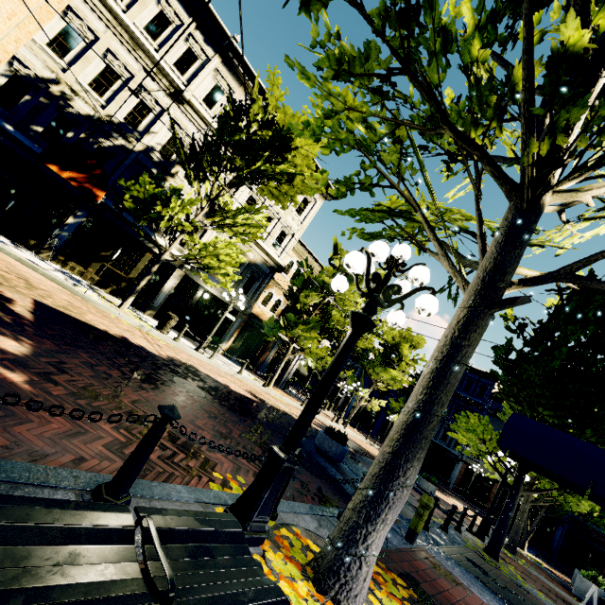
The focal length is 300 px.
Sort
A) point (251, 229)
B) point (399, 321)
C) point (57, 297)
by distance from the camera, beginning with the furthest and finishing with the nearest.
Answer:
point (251, 229) > point (57, 297) > point (399, 321)

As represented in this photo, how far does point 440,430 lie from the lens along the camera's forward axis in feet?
123

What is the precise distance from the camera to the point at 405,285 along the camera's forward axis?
12.8ft

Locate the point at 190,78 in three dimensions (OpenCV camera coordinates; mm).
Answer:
(-5702, -11380, 15398)

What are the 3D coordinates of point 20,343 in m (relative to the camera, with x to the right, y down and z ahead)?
(-4.19, 0.61, 4.49)

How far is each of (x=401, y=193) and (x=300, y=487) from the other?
557cm

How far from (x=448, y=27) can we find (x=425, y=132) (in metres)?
1.05

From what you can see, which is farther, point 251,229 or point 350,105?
point 251,229

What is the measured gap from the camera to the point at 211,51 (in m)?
15.6

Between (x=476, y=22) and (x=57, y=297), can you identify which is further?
(x=57, y=297)

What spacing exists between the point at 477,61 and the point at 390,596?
5904mm

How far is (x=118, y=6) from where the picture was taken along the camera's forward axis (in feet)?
42.7

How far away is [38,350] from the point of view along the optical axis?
4.63 metres

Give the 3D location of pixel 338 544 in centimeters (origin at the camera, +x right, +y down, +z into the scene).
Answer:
(37, 245, 306)

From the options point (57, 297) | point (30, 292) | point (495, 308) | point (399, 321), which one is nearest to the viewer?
point (495, 308)

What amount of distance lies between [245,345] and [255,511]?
20225 mm

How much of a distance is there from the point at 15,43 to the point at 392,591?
759 inches

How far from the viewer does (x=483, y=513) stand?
2788 centimetres

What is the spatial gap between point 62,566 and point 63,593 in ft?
0.39

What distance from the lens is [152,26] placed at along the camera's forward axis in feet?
45.7

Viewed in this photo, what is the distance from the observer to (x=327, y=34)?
12.0ft

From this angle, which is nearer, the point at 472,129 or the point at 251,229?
the point at 472,129

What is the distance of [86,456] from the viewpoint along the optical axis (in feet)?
9.90
